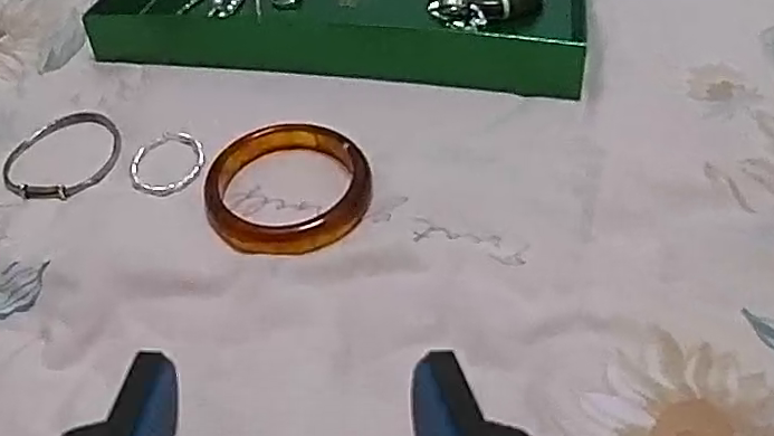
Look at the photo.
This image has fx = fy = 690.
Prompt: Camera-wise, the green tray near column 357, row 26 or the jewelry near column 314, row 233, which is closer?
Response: The closer one is the jewelry.

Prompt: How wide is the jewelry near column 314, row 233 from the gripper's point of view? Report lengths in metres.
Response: I'd say 0.076 m.

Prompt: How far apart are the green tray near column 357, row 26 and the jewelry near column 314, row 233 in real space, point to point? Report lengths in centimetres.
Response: Around 12.3 cm.

